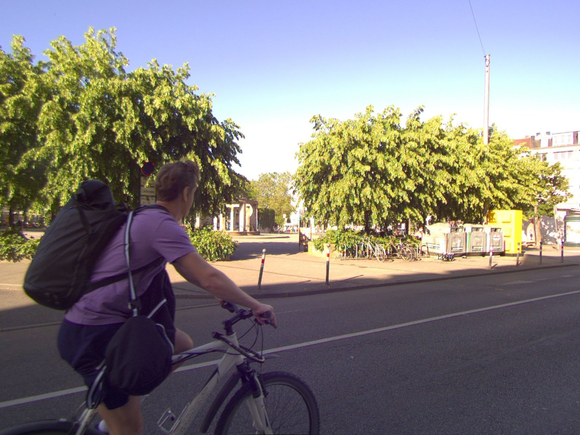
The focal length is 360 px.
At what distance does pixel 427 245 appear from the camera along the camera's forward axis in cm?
1784

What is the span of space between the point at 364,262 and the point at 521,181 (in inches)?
557

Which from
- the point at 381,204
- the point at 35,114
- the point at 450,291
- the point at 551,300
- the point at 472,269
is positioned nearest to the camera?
the point at 551,300

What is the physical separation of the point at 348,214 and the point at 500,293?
8.64 meters

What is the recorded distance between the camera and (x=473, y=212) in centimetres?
2022

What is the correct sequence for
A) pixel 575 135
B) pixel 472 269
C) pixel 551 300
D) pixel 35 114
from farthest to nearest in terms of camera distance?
1. pixel 575 135
2. pixel 472 269
3. pixel 35 114
4. pixel 551 300

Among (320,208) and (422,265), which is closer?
(422,265)

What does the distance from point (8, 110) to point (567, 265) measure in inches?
848

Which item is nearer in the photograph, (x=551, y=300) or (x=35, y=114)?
(x=551, y=300)

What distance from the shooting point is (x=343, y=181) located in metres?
15.5

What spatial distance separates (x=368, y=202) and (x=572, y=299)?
29.7 feet

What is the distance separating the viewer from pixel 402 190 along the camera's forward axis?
53.8 ft

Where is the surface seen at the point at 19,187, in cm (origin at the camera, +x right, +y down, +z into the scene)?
(-887, -94, 1146)

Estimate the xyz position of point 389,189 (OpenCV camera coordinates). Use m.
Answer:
(4.46, -1.22, 16.17)

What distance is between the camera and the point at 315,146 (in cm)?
1646

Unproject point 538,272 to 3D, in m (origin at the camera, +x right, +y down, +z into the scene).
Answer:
(8.73, 1.84, 12.80)

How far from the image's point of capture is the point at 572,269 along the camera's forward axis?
13.7m

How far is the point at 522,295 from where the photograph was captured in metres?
7.85

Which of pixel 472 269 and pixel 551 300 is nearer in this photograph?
pixel 551 300

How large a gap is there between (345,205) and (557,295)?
880 centimetres

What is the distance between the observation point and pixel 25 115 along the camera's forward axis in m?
11.2

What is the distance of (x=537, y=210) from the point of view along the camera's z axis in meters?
31.5

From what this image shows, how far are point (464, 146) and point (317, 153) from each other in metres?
7.89
